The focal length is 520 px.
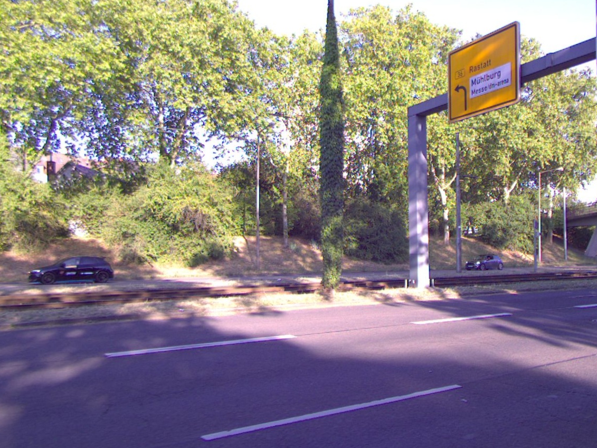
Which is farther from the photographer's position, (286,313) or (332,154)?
(332,154)

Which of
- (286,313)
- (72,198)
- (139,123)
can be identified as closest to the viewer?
(286,313)

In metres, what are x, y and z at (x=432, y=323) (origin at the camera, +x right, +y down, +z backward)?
(2.67, 1.89, -10.10)

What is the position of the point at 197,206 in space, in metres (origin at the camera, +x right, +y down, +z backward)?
(-6.75, -1.15, -35.73)

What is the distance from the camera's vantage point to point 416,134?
16632 millimetres

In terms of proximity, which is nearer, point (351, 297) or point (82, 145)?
point (351, 297)

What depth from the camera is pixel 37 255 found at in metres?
34.0

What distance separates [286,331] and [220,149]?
36.7 metres

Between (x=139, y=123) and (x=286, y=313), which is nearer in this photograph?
(x=286, y=313)

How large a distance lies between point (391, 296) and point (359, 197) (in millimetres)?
36173

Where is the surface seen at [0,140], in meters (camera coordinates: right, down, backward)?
(-18.60, -4.98, -34.18)

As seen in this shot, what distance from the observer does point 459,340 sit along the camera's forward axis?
8.31m

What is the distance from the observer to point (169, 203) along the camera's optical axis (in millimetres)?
34824

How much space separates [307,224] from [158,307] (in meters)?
35.9

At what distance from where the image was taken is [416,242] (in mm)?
16503

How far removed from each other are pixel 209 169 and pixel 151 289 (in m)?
22.0

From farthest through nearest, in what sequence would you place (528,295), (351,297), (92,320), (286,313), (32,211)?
(32,211)
(528,295)
(351,297)
(286,313)
(92,320)

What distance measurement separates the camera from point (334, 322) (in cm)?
1017

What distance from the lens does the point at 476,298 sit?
1426 centimetres

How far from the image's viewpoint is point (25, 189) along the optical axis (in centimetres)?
3277

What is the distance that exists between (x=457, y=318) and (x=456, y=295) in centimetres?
508

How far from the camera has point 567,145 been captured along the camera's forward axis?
54.6 metres

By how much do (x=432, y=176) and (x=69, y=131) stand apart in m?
34.8
